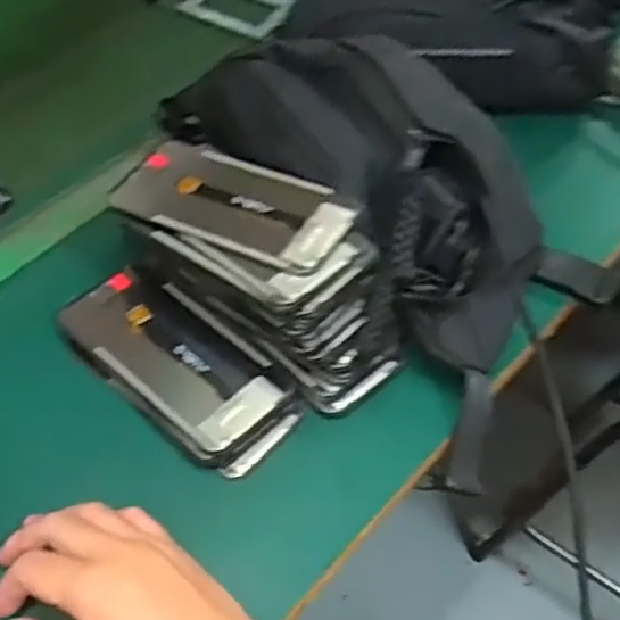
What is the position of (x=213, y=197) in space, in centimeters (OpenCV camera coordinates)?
(-6.4, -7.2, 52.2)

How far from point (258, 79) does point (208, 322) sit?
6.58 inches

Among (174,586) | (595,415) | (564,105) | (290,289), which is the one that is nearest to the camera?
(174,586)

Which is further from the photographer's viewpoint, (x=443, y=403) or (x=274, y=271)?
(x=443, y=403)

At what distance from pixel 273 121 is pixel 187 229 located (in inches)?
4.09

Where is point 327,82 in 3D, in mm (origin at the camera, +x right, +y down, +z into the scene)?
(9, -146, 540)

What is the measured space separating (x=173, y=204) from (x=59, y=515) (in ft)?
0.716

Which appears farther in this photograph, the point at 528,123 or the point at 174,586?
the point at 528,123

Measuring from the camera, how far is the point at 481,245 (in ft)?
1.722

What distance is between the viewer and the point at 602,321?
1.381m

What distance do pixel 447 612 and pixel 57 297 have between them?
3.186 ft

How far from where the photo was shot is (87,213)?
59.2cm

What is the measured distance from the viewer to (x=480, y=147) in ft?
1.729

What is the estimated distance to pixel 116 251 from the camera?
0.570 metres

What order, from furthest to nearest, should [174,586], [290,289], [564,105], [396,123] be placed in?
[564,105] > [396,123] > [290,289] > [174,586]

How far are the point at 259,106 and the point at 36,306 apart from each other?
207mm

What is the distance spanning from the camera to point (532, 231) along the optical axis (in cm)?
56.8

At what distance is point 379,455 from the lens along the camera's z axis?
0.534 metres

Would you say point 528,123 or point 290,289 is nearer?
point 290,289

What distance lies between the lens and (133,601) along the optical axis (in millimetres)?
360

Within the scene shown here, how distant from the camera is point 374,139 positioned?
53.5 centimetres

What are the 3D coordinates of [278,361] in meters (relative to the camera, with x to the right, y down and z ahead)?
(-0.021, 0.034, 0.515)

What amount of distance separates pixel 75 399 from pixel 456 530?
91.5 cm
